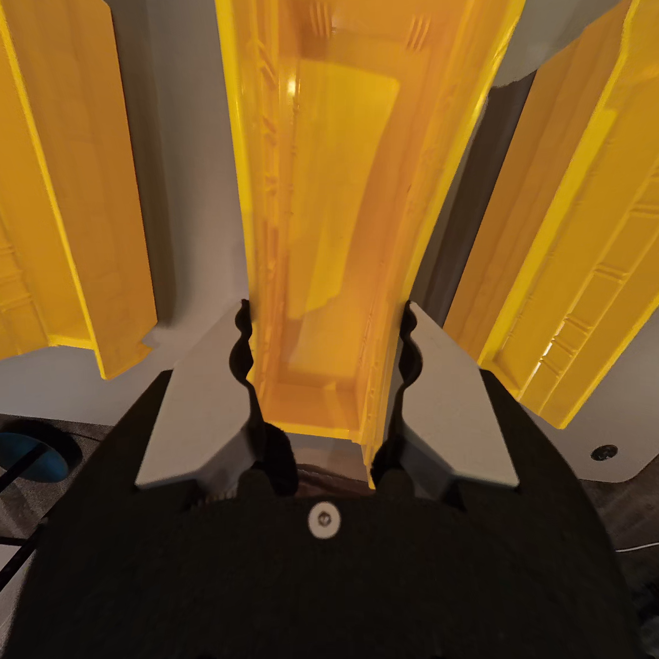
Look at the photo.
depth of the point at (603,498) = 146 centimetres
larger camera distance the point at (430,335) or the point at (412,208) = The point at (412,208)
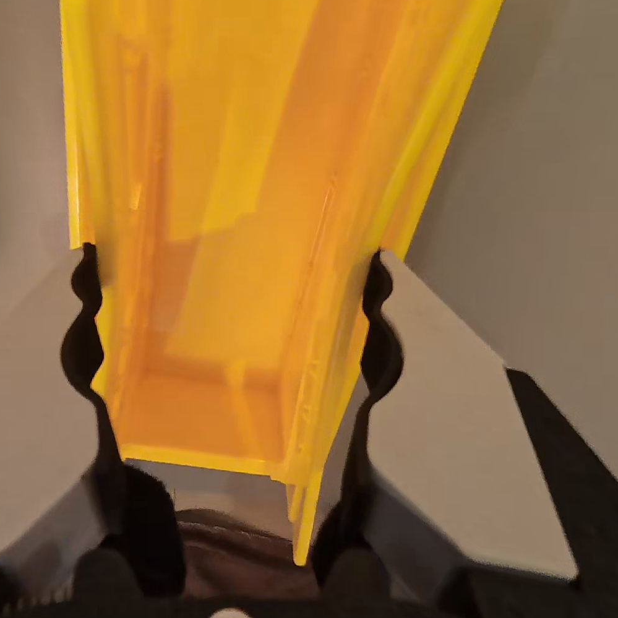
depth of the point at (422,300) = 11 centimetres
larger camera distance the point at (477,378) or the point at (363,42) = The point at (363,42)
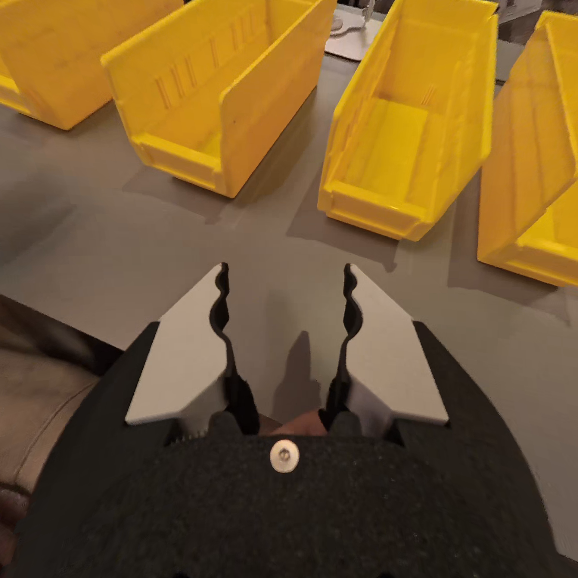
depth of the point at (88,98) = 30 centimetres
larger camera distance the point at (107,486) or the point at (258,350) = The point at (258,350)
